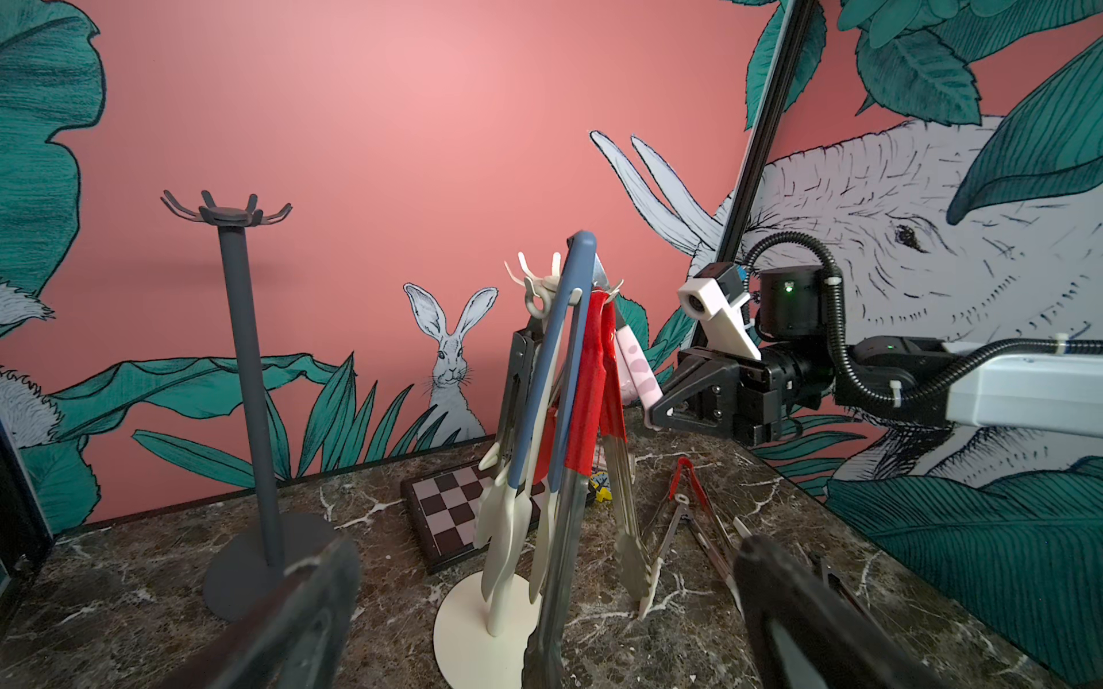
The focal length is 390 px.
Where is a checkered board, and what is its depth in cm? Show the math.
Pixel: (442, 494)
Edges: (445, 469), (470, 556)
Size in pixels = √((470 - 445)² + (556 - 469)²) = 91 px
True size ≈ 13.9 cm
Distance = focal length · true size / size in pixels = 390 · 13.9 / 91 = 59.6 cm
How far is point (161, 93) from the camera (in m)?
0.41
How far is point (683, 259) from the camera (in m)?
0.92
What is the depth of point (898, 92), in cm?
65.8
